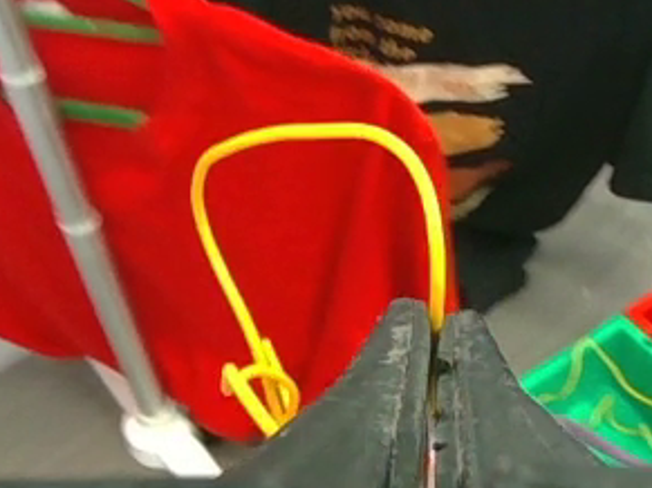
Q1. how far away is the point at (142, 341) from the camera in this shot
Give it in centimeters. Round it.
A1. Roughly 72 centimeters.

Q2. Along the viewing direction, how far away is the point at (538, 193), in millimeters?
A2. Roughly 841 millimeters.

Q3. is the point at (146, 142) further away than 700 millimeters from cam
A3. No.

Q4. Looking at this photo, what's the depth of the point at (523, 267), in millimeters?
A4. Roughly 884 millimeters.

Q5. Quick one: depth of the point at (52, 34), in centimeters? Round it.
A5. Roughly 54 centimeters.

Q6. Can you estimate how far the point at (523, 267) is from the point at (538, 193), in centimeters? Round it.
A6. Roughly 8 centimeters.

